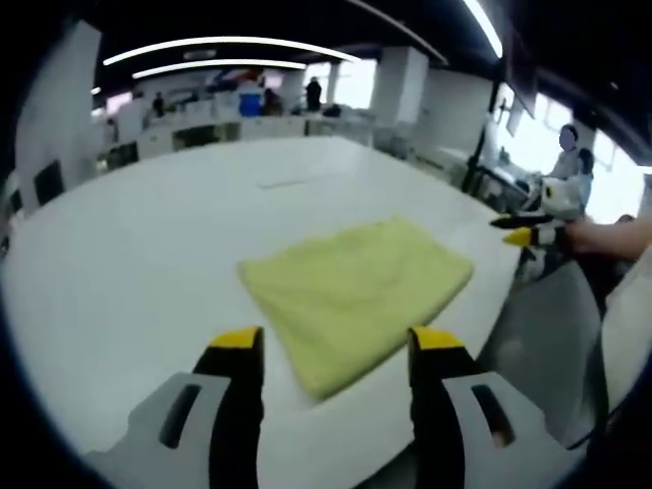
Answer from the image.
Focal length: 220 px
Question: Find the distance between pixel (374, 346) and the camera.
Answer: 0.226 meters

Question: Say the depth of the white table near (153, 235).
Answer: 0.309 meters

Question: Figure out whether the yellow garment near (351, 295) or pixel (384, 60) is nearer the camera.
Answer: The yellow garment near (351, 295)

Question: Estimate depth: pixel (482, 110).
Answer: 3.260 meters

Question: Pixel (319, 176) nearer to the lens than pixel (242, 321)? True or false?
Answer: False

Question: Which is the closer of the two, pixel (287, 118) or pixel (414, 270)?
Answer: Pixel (414, 270)

